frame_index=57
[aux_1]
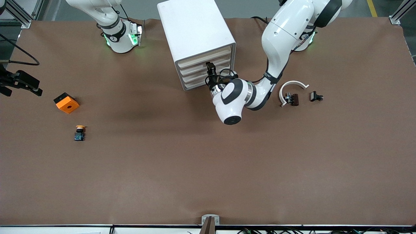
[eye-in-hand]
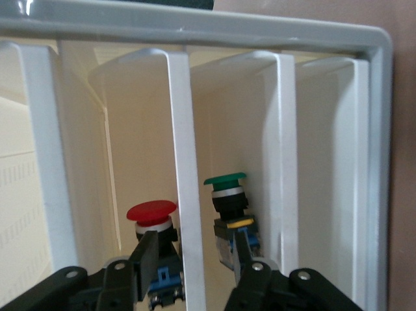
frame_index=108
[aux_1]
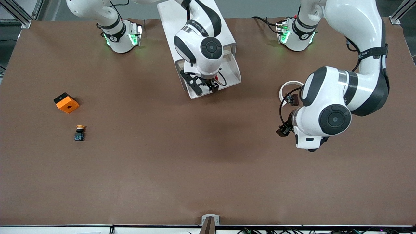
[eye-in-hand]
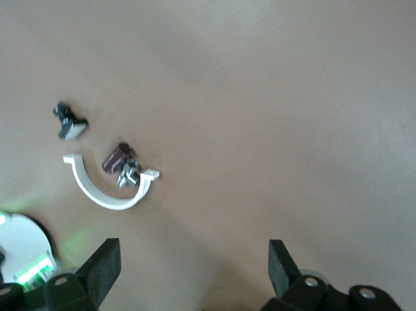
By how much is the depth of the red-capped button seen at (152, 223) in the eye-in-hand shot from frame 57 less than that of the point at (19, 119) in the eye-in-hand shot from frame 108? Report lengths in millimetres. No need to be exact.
317 millimetres
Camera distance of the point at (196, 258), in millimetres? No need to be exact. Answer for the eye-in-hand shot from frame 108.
500 millimetres
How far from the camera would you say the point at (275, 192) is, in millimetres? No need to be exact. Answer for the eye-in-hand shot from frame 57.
175 millimetres
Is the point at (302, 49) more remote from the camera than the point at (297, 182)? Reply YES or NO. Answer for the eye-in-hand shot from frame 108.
NO
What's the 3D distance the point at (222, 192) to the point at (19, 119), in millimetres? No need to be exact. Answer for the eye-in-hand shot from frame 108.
441 millimetres
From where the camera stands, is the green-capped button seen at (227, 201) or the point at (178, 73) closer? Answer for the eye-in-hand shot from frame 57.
the point at (178, 73)
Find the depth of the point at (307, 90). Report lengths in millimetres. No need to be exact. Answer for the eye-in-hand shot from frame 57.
231 millimetres
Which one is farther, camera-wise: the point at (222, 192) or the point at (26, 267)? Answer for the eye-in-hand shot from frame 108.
the point at (26, 267)
